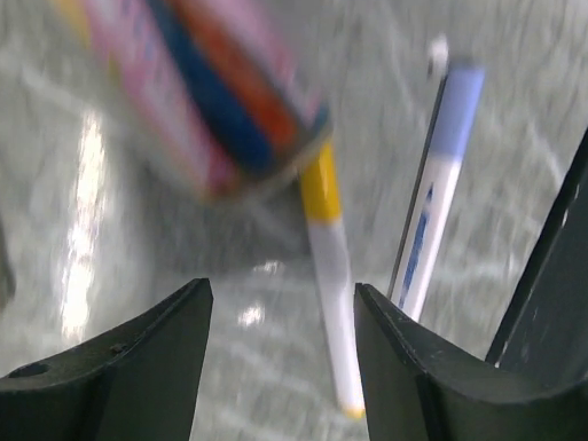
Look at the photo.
Tell me how far into the scene pixel (337, 155) sits, measured from the camera. Measure in cm. Format: JSON Answer: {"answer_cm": 15.7}
How far away from the viewer does pixel (242, 257) sit (cm)? Format: JSON Answer: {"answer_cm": 16.2}
What distance is pixel (237, 132) from the camera at (cm)? Format: JSON Answer: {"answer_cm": 10.6}
